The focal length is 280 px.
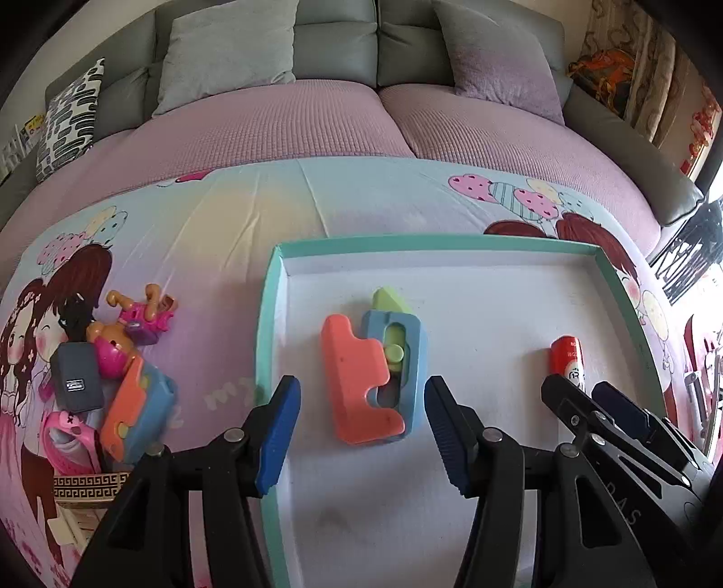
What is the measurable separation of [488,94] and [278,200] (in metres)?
0.686

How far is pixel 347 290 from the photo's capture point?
18.4 centimetres

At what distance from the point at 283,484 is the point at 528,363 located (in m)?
0.169

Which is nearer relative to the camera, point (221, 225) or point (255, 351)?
point (255, 351)

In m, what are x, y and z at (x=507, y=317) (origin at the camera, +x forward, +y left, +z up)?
(0.179, -0.105, -0.004)

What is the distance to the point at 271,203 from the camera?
0.231m

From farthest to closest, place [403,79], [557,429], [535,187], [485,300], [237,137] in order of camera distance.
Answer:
1. [403,79]
2. [237,137]
3. [535,187]
4. [485,300]
5. [557,429]

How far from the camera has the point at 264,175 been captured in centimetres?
26.0

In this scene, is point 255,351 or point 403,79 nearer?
point 255,351

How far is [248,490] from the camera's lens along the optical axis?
0.062 m

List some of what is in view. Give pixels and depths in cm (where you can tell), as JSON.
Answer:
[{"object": "orange-blue toy", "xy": [135, 407], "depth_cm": 12.1}, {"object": "dark grey box", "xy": [75, 380]}, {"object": "red battery", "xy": [566, 362], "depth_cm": 14.2}]

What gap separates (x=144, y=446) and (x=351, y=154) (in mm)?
373

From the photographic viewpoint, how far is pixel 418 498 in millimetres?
121

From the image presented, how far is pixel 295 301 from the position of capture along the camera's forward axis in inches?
7.05

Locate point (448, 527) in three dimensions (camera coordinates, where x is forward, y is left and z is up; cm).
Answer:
(11.2, -4.8, -11.7)

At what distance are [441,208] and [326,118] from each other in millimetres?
289

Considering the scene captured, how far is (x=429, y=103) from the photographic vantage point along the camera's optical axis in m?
0.462

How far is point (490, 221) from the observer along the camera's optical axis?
232 mm
